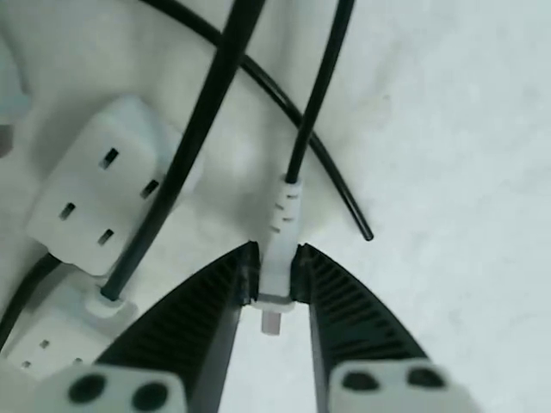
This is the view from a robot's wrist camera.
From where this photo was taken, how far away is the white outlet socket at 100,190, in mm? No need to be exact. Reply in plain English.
The camera is 107 millimetres from the white outlet socket at 100,190.

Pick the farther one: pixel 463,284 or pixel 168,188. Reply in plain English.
Farther: pixel 463,284

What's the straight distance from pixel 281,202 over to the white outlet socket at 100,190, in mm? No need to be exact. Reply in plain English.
It's about 50 millimetres.

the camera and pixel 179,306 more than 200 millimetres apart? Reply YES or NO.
NO

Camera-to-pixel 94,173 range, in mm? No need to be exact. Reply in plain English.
That's 105 millimetres.

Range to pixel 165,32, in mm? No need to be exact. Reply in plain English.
The camera is 101 millimetres from pixel 165,32.

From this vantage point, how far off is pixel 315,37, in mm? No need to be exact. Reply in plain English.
The camera is 100 millimetres from pixel 315,37.

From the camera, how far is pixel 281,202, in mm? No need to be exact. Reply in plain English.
113 millimetres, roughly.

